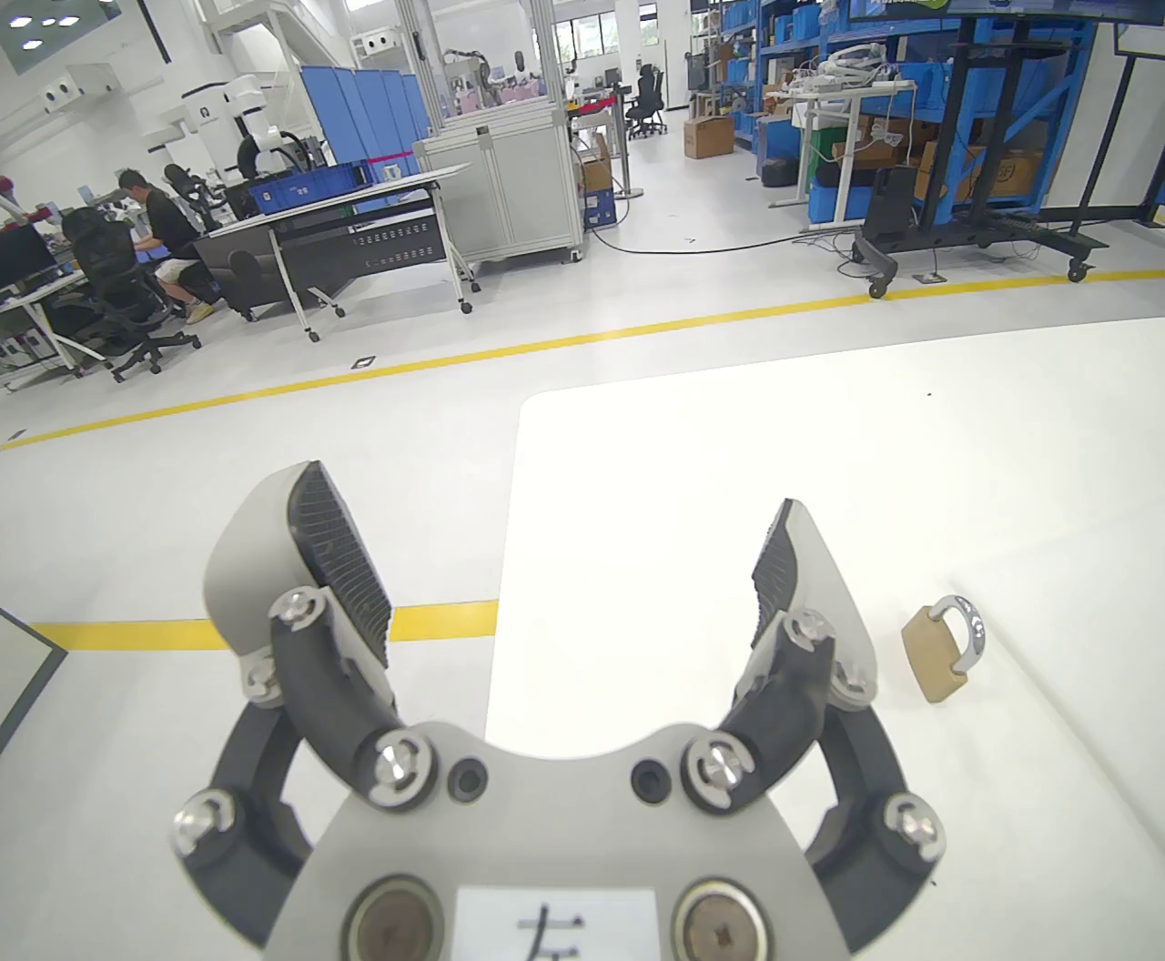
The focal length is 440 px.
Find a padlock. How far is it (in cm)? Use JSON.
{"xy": [938, 655], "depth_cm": 22.9}
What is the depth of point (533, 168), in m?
2.729
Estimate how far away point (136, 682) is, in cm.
116.6
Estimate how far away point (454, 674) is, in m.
1.042
